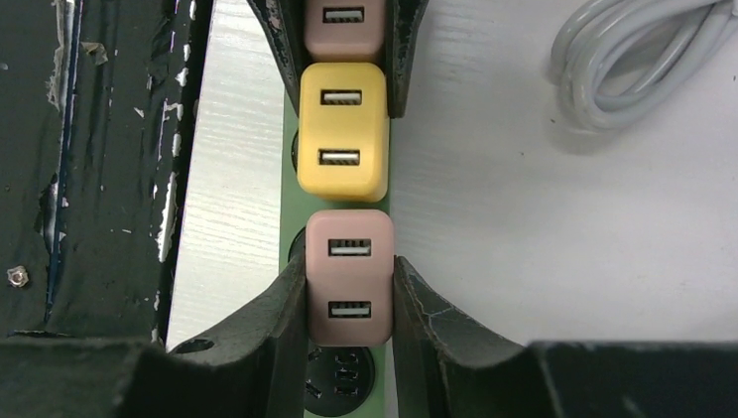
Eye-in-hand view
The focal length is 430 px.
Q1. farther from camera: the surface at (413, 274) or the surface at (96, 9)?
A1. the surface at (96, 9)

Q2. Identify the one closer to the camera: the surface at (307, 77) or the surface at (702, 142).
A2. the surface at (307, 77)

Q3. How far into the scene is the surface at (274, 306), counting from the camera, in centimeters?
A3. 9.5 cm

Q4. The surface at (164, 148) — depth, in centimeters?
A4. 21.6 cm

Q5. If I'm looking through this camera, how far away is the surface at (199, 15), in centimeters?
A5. 21.0 cm

